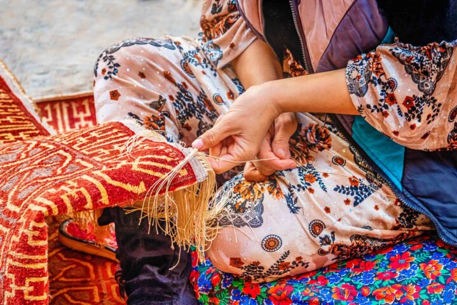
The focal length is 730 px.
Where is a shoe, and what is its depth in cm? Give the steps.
Pixel: (87, 238)
Edges: (59, 227), (116, 250)
Size in pixels = √((116 − 59)² + (250 − 227)²) = 61 px
Actual size ≈ 13.0 cm
Depth = focal length × actual size ÷ size in pixels = 730 × 13.0 ÷ 61 = 155.6 cm
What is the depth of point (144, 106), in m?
1.397
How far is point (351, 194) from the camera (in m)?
1.302
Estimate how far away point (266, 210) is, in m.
1.299
